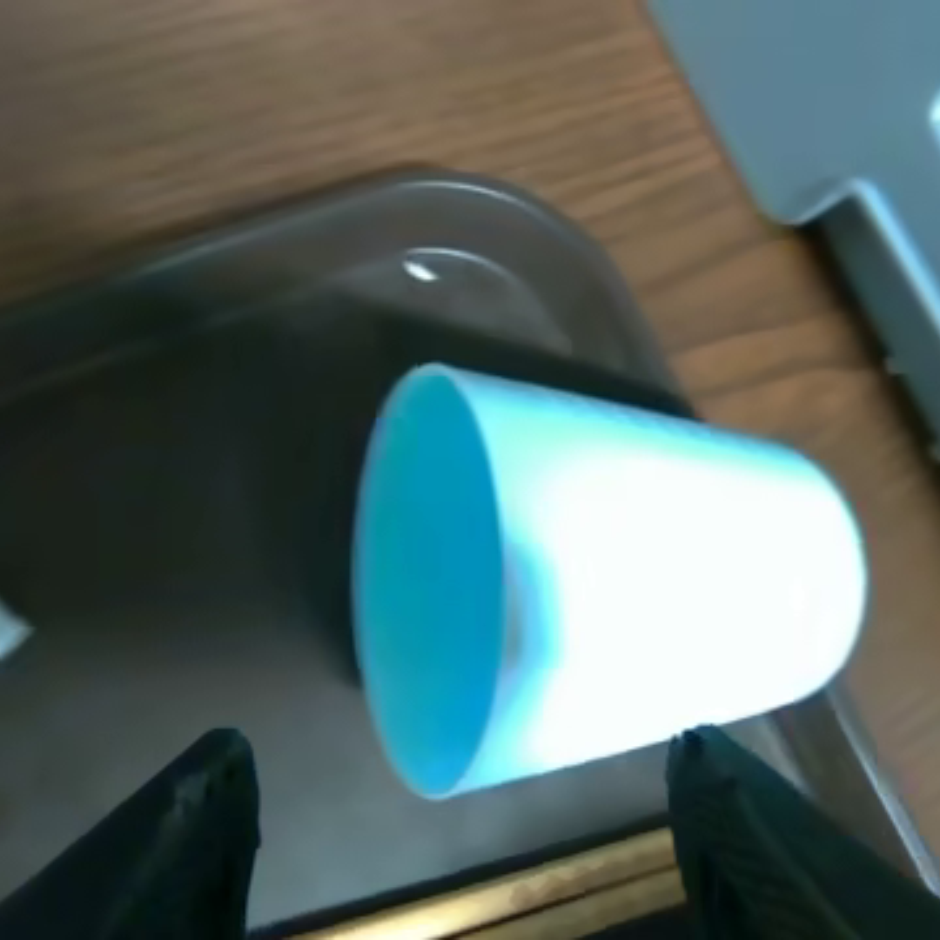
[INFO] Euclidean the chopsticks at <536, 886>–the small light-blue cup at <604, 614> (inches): 3.4
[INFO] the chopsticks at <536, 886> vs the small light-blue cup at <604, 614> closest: small light-blue cup
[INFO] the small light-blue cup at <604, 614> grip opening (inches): 2.5
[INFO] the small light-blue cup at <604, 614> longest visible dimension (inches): 3.9
